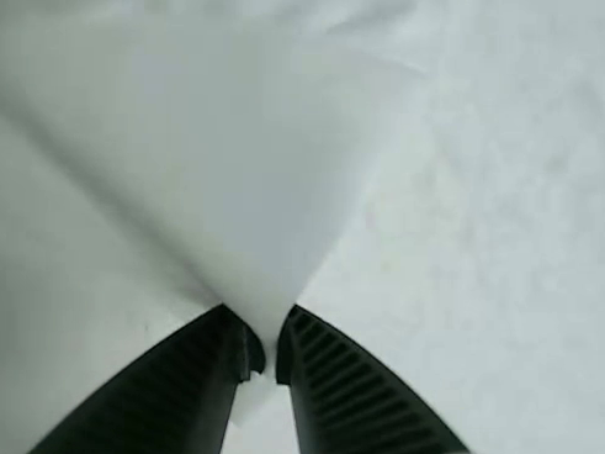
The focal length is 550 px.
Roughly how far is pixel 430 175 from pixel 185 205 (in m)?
0.068

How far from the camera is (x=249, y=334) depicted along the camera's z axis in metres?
0.126

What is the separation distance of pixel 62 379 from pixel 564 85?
17.3 cm

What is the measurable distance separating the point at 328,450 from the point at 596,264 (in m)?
0.113

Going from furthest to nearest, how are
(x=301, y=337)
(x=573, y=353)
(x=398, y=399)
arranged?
1. (x=573, y=353)
2. (x=301, y=337)
3. (x=398, y=399)

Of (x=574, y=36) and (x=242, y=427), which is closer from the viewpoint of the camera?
(x=574, y=36)

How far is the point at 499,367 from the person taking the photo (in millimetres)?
176

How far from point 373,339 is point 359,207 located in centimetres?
4.4

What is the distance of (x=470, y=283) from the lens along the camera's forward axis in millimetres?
165

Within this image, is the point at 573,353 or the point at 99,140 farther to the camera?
the point at 573,353

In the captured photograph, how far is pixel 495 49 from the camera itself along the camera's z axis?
141mm

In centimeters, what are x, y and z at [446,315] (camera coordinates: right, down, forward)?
(4.4, 2.7, 16.9)

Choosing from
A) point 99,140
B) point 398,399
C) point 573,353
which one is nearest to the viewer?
point 398,399

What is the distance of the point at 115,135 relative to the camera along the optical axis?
144 millimetres

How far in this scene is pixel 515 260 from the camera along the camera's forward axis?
0.162m

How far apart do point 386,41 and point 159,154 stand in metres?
0.065

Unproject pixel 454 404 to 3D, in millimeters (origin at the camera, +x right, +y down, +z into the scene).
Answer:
(49, 58, 182)

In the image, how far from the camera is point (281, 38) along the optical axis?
0.463 ft

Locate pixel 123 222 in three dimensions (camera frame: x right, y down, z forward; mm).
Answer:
(-50, -1, 155)

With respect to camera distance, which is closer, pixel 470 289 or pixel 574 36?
pixel 574 36

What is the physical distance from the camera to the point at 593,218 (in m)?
0.157

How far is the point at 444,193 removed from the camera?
15.5cm

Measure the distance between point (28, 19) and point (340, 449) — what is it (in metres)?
0.126
